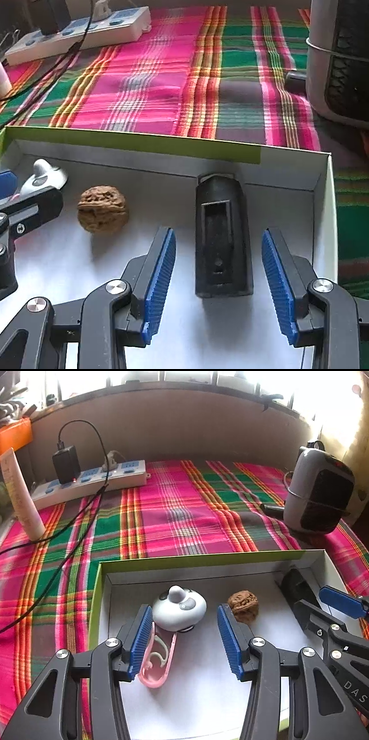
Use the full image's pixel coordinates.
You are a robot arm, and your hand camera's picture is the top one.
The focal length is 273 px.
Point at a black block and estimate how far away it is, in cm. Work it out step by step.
Position in the image: (224, 237)
Edges: (195, 236), (248, 236)
Size in pixels = 248 - 195 = 53 px
True size ≈ 2.6 cm
Distance = focal length × true size / size in pixels = 273 × 2.6 / 53 = 13.4 cm
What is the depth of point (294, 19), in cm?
33.7
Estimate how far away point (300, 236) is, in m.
0.14
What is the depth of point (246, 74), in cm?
24.7
